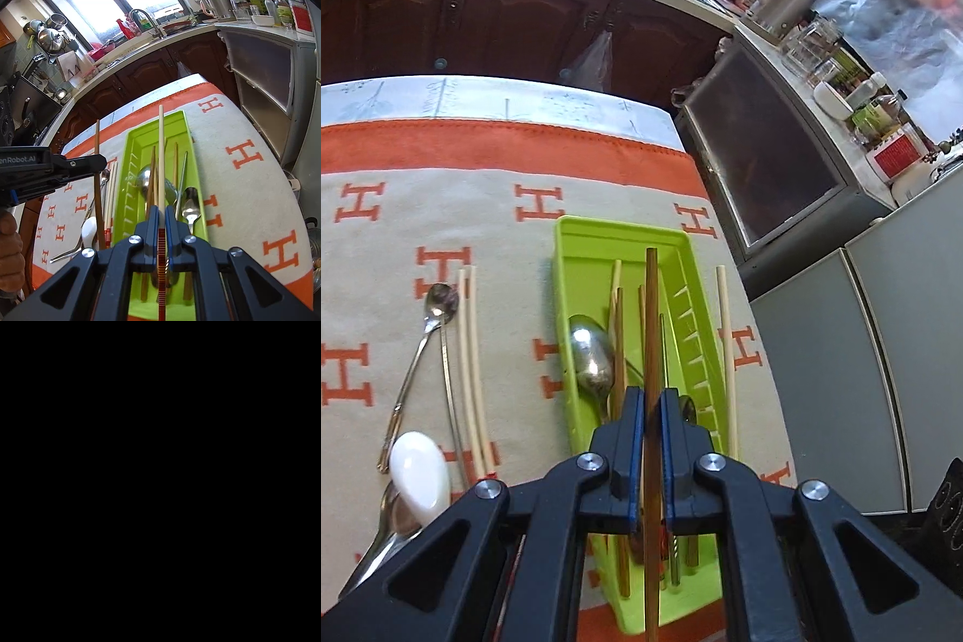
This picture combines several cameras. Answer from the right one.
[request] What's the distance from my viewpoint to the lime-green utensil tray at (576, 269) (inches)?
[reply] Roughly 10.7in.
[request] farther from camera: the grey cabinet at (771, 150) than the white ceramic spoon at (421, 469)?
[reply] Yep.
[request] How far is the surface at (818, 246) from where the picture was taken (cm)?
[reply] Roughly 62.9cm.
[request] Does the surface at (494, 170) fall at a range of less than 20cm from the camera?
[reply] Nope.
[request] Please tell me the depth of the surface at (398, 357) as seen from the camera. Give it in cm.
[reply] Roughly 18.7cm.
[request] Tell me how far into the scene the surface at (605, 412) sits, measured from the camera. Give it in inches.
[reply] Roughly 9.4in.
